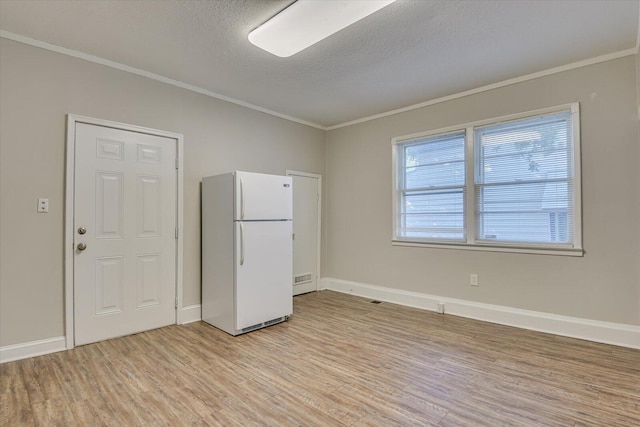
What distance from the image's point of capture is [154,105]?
3.35 m

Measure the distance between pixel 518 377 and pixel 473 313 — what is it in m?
1.37

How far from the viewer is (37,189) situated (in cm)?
269

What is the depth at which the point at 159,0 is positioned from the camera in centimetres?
219

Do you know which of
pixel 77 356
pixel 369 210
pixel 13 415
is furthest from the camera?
pixel 369 210

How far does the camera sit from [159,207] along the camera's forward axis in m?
3.37

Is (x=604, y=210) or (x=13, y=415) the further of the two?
(x=604, y=210)

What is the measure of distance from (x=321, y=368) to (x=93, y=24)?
3132 mm

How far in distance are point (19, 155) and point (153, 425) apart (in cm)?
237

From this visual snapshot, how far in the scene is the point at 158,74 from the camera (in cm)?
332

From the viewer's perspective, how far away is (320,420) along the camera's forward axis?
1.85m

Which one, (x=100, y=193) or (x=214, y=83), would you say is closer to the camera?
(x=100, y=193)

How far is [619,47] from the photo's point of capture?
9.21ft

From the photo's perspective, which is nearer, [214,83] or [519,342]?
[519,342]

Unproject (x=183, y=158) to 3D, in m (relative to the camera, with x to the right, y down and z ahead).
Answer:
(-1.49, -0.60, 3.55)

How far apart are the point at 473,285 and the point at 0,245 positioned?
14.5 ft

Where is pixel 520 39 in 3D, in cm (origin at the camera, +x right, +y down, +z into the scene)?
(163, -142, 265)

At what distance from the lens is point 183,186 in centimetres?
354

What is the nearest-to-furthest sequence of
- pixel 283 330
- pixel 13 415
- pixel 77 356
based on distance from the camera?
pixel 13 415 < pixel 77 356 < pixel 283 330

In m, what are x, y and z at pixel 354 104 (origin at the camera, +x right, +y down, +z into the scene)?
(0.45, -1.41, 4.20)

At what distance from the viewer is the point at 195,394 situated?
2.12 m

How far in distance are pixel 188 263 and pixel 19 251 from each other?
4.57ft

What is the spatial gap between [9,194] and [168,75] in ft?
5.69
